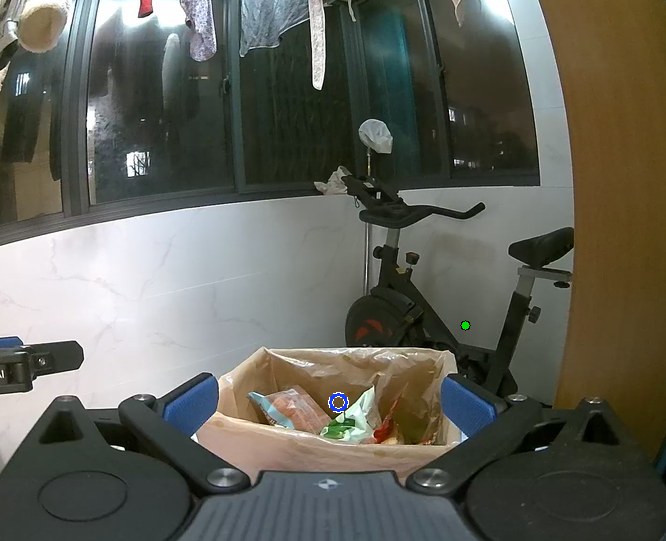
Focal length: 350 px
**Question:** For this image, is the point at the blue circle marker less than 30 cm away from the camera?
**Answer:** no

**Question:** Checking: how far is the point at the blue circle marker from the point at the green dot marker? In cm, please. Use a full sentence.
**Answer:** The distance separating the point at the blue circle marker and the point at the green dot marker is roughly 114.0 cm.

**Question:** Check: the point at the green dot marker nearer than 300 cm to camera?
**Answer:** yes

